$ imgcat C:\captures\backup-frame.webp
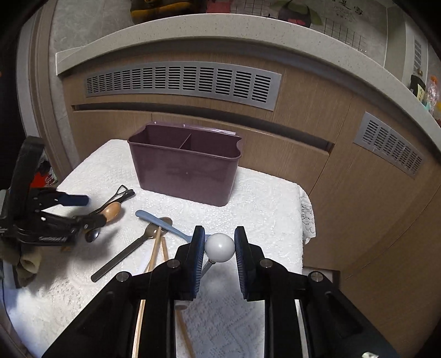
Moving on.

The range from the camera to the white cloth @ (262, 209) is 30.8 cm.
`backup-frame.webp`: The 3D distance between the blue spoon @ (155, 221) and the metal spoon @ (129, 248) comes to 6.0 cm.
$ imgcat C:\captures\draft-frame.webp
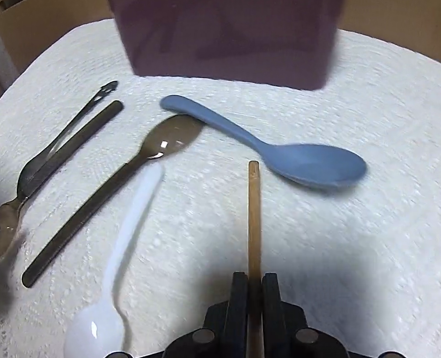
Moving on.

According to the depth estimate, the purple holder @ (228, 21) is 17.8 cm from the camera.
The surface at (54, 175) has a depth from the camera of 18.8 cm.
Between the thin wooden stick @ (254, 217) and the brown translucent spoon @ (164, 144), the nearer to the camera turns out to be the thin wooden stick.
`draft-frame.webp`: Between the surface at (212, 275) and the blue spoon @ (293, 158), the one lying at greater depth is the blue spoon @ (293, 158).
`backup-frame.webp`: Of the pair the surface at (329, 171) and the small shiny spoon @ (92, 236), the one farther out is the surface at (329, 171).
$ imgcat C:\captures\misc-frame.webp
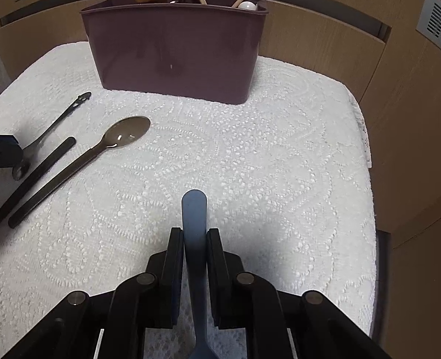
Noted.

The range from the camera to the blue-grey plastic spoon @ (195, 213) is 12.1 cm.
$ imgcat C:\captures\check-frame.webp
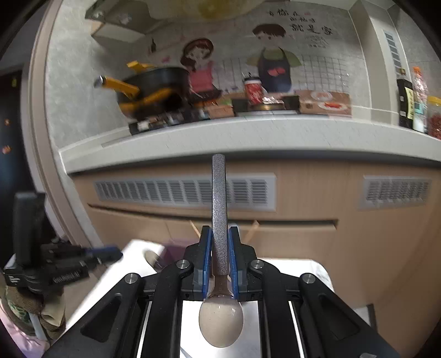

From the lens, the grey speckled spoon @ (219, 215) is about 13.3 cm away.
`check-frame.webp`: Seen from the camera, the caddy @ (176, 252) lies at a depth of 34.3 cm.
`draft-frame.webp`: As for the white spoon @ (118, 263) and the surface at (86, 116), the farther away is the surface at (86, 116).
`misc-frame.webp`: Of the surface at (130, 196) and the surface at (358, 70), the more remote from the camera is the surface at (358, 70).
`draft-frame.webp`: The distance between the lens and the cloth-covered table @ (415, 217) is 13.6 cm.
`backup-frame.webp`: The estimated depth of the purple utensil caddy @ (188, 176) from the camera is 26.3 cm.
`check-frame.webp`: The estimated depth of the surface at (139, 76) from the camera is 43.4 cm.
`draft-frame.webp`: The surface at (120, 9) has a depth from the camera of 18.7 cm.
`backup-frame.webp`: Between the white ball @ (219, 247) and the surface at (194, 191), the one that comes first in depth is the white ball @ (219, 247).
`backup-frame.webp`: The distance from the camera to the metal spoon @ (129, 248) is 21.4 cm.
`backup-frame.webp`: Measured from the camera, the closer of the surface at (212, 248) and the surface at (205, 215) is the surface at (212, 248).
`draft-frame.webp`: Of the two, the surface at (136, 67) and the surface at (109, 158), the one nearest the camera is the surface at (109, 158).
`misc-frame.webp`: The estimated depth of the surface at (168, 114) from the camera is 21.5 cm.
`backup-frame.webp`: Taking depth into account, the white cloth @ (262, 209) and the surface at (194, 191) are 13.0 cm apart.
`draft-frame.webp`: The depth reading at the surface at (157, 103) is 21.7 cm.
